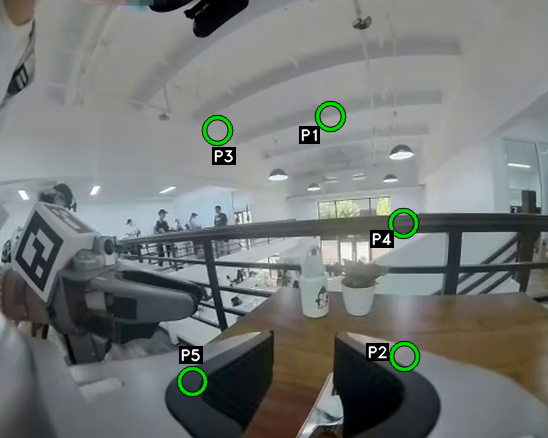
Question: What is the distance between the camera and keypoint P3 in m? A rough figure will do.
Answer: 4.6 meters

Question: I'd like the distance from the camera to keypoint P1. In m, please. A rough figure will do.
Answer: 3.9 meters

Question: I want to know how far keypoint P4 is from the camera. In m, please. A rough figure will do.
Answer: 0.6 meters

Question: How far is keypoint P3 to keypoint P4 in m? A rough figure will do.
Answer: 5.0 meters

